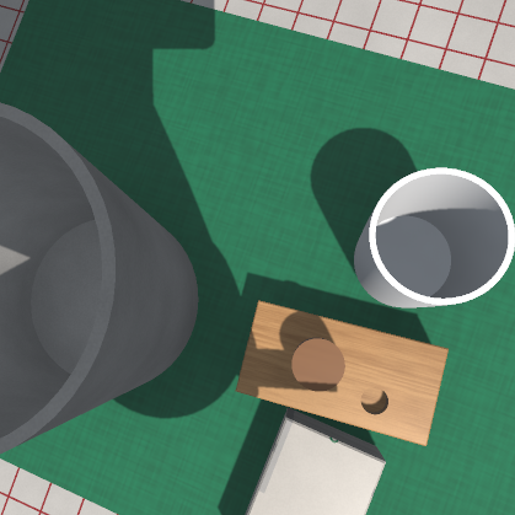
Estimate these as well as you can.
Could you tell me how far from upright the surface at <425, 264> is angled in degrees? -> 90°.
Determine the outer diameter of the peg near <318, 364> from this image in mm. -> 20mm.
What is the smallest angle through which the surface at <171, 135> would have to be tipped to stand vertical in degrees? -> 90°.
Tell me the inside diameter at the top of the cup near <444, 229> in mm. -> 42mm.
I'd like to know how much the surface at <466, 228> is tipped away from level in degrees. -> 89°.
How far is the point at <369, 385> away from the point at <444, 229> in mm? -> 76mm.
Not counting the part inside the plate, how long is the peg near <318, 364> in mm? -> 20mm.
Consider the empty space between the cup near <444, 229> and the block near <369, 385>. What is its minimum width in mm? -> 12mm.
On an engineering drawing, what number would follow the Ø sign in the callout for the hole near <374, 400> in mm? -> 11mm.
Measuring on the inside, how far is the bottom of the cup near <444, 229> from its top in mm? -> 64mm.
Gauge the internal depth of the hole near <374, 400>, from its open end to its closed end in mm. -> 6mm.
